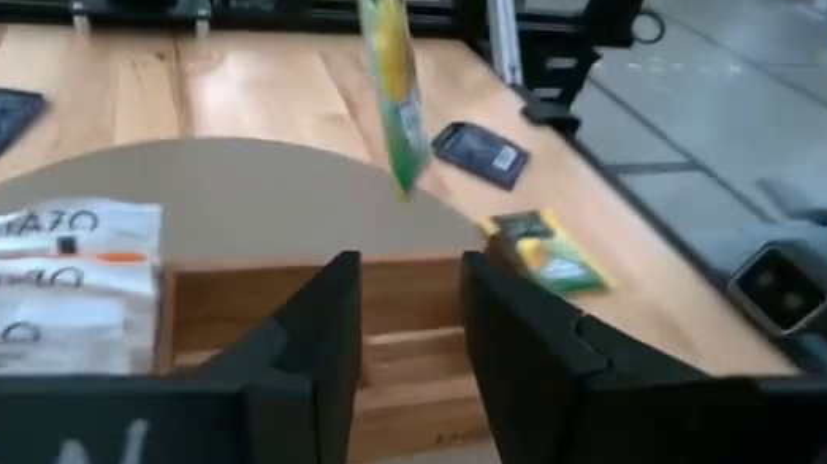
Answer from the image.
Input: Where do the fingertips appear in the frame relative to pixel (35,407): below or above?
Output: above
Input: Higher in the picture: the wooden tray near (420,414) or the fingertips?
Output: the fingertips
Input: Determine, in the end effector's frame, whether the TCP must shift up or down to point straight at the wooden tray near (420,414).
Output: down
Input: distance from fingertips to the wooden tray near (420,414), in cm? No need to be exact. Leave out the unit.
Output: 12
